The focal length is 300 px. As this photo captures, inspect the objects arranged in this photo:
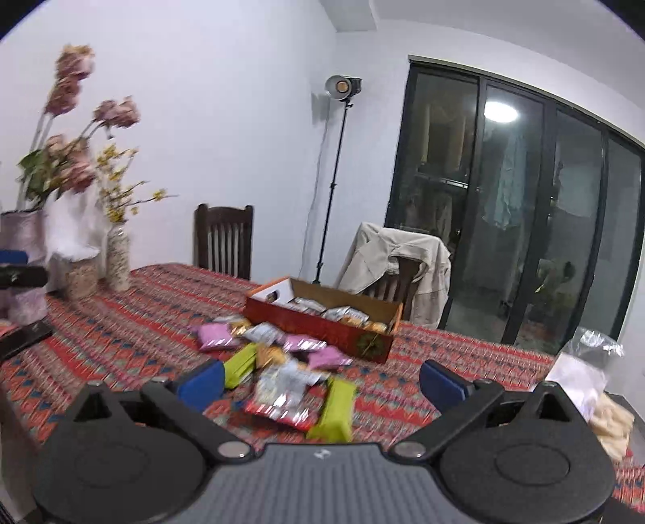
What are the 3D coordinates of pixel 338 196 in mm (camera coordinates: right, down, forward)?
(105, -660, 2027)

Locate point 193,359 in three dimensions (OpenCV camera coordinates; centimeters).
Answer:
(-22.8, 11.9, 48.0)

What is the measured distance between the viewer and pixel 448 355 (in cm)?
66.3

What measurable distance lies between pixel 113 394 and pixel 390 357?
597 mm

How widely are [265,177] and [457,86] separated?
5.500 feet

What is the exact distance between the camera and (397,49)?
5.530 feet

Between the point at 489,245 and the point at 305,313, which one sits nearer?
the point at 305,313

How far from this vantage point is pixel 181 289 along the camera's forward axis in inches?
31.32

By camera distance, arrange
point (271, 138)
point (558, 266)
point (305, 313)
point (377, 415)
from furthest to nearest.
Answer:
point (558, 266) → point (271, 138) → point (305, 313) → point (377, 415)

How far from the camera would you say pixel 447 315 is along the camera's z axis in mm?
2158

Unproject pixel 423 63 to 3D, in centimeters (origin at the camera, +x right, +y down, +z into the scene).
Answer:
(76.4, -173.5, 171.0)

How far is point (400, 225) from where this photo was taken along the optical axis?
7.127ft

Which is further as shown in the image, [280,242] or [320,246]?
[320,246]

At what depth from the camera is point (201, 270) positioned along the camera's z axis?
101.2cm

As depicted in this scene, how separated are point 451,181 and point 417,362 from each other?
1.826 metres

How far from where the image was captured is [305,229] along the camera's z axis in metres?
2.082

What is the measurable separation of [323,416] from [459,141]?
2.213 m

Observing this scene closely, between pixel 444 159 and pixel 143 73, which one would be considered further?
pixel 444 159

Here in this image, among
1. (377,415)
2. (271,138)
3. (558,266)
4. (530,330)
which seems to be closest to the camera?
(377,415)

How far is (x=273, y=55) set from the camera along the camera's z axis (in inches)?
47.53

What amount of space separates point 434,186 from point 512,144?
2.408 feet

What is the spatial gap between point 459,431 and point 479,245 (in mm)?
2257

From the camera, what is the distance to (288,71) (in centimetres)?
138.5
